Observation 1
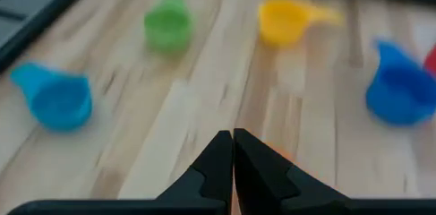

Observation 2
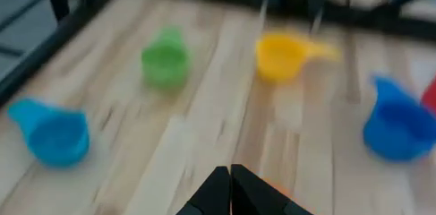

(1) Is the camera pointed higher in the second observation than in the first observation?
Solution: Yes
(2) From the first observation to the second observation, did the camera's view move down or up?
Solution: Up
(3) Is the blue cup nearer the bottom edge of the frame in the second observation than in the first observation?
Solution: Yes
